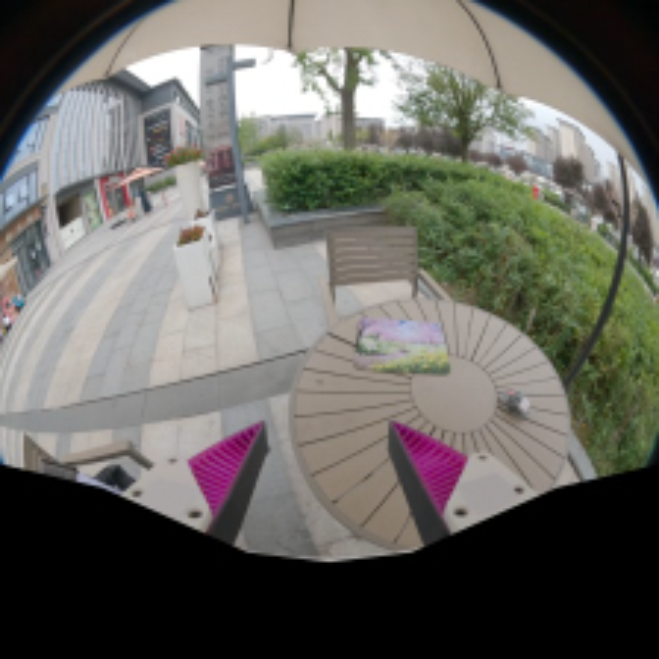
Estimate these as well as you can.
Input: Can you tell how far the point at 322,157 is from the camera?
Output: 302 cm
Input: delta depth the point at 275,295 vs the grey chair at 369,260?
Output: 115 cm
Input: what is distance between the grey chair at 369,260 and the white planter at 198,260
Output: 167 cm
Input: Which one is less deep in the scene, the white planter at 198,260 or the point at 469,422?
Output: the point at 469,422
Input: Work out how far the hedge at 354,183 is from the camera's viewpoint.
Output: 334 cm
Input: Depth check: is the point at 254,180 in front of the point at 392,354 from the camera's point of view?
Output: no
Input: From the camera, how far is the point at 236,127?
Output: 340 cm
